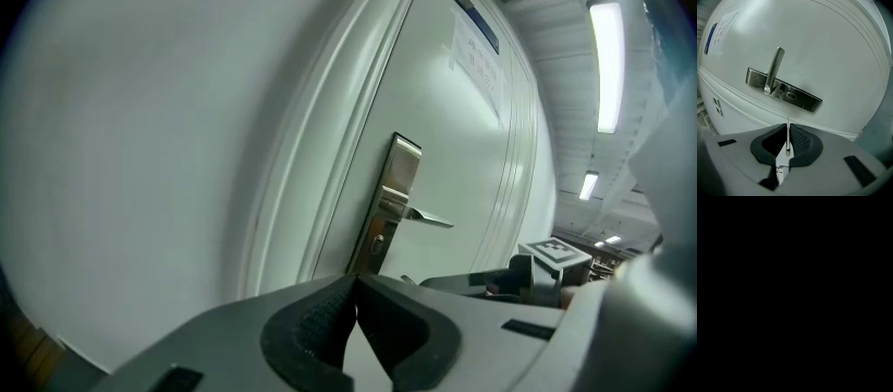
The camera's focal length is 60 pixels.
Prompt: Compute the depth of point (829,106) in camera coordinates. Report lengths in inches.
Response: About 9.9 inches.

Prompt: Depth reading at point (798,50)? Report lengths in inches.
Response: About 6.4 inches.

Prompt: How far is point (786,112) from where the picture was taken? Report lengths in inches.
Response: About 10.4 inches.

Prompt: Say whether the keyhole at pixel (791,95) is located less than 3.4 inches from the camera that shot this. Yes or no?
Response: No.

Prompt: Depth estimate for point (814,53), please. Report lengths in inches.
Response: About 6.5 inches.

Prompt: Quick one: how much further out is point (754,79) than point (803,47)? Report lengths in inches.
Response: About 1.2 inches.

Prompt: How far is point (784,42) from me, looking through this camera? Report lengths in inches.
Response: About 5.9 inches.

